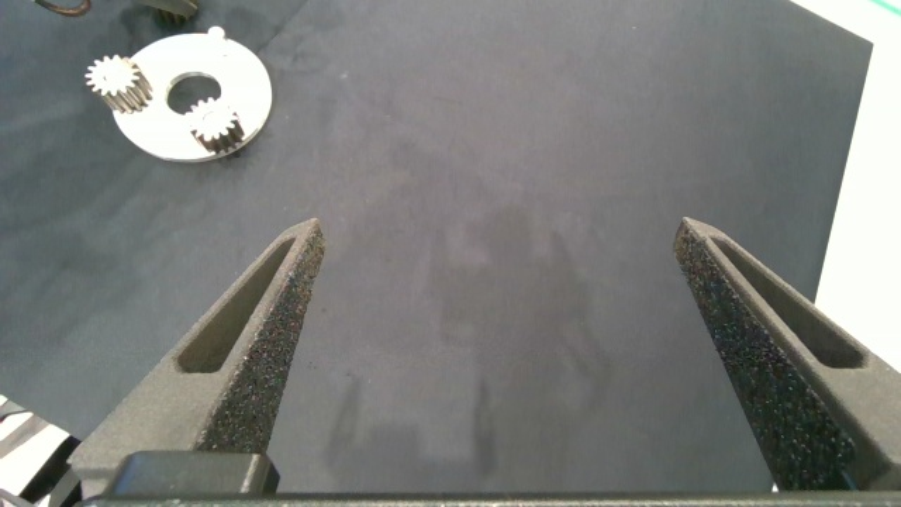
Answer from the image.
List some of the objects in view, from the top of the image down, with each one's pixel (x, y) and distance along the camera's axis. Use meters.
1. small metal gear: [116, 79], 0.394 m
2. round metal plate: [242, 79], 0.438 m
3. small metal gear: [211, 121], 0.398 m

